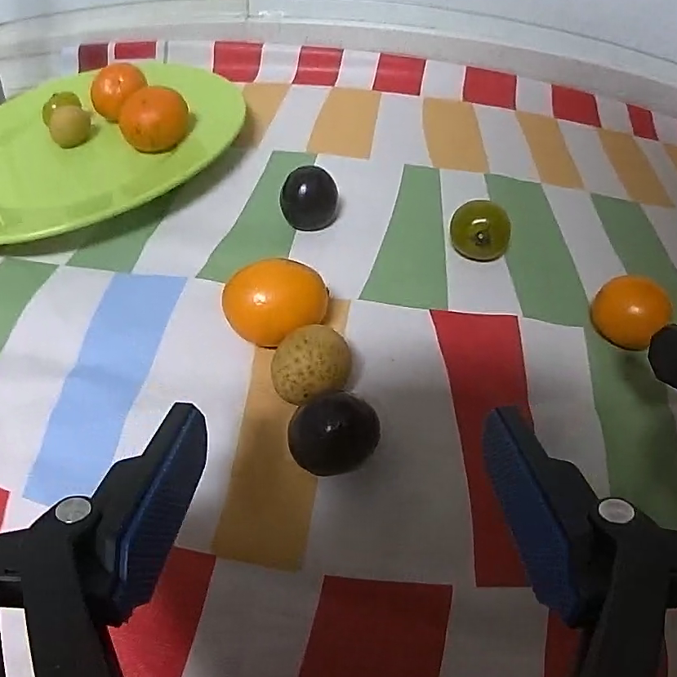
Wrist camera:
Q1. Which direction, right or left, gets the green plate at (24, 211) over to the striped cloth at (391, 627)?
A1. right

Q2. When the green plate at (24, 211) is moved to the dark plum, does it go right or left in the photo?
A2. right

Q3. depth check: moving the green plate at (24, 211) to the dark plum, does it go closer to the camera or farther from it?
A3. closer

Q4. Is a gripper opening of 2 in wide enough to fit around the dark plum? Answer yes or no.
A4. Yes

Q5. Answer farther or closer: relative to the camera, which way must the striped cloth at (391, 627) move to reach the green plate at (24, 211)?
A5. farther

